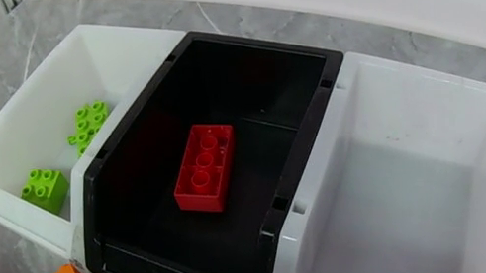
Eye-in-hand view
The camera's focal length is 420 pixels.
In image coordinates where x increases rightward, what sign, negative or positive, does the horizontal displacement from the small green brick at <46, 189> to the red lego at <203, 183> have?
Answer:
positive
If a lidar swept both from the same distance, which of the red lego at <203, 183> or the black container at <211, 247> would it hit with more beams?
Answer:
the black container
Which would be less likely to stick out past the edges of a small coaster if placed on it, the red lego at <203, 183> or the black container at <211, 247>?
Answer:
the red lego
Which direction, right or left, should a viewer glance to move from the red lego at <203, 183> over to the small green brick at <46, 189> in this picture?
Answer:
left
